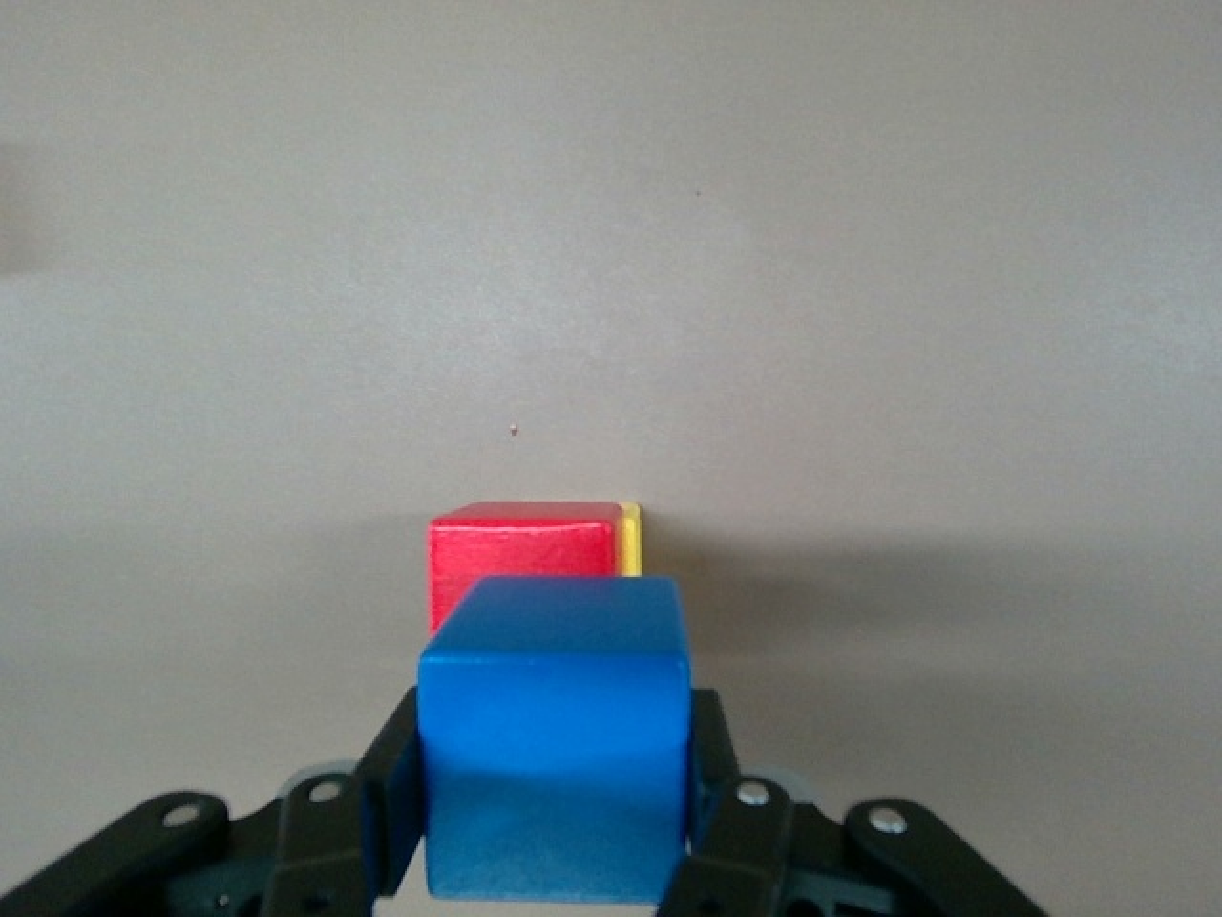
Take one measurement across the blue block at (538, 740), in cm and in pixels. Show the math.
Physical span: about 5.0 cm
Edges: (421, 742), (688, 739)
Span in pixels = sqrt((688 - 421)^2 + (742 - 739)^2) = 267 px
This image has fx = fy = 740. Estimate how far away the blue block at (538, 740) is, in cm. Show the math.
Depth = focal length * physical span / span in pixels = 740 * 5.0 / 267 = 13.9 cm
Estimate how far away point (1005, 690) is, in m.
0.282
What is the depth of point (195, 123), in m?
0.294
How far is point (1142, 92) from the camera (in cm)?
27.1
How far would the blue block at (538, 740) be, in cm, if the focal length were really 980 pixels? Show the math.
Depth = focal length * physical span / span in pixels = 980 * 5.0 / 267 = 18.4 cm
